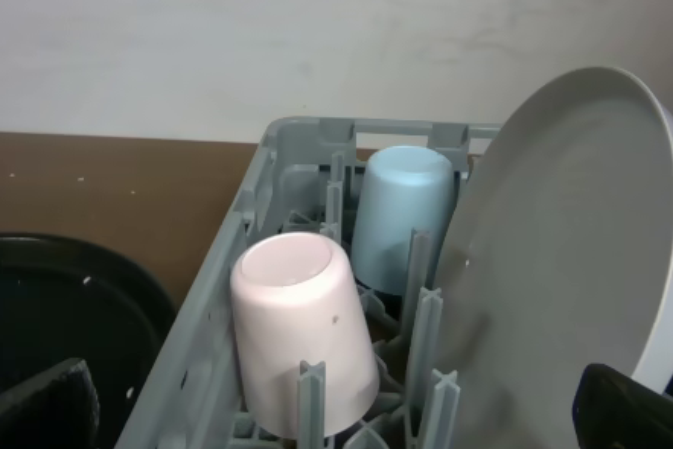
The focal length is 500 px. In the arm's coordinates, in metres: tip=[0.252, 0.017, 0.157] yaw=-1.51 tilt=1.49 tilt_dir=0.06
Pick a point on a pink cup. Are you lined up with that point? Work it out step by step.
Pink cup: at (302, 327)
Going straight down, the gripper lands: below the image
Error right in the image ≈ -0.010 m
Error up in the image ≈ 0.101 m
Image right, in the arm's axes = (cos(yaw), sin(yaw)) = (cos(-1.51), sin(-1.51)) = (0.061, -0.998)
Image up, in the arm's axes = (-sin(yaw), cos(yaw)) = (0.998, 0.061)
Move = error right × image right + error up × image up = -0.010 × (0.061, -0.998) + 0.101 × (0.998, 0.061) = (0.100, 0.016) m
Target = tip + move = (0.252, 0.017) + (0.100, 0.016) = (0.352, 0.033) m
Length of the move = √(0.100² + 0.016²) = 0.101 m
Lined up (within 0.02 m)? 0.101 ≥ 0.02, so no
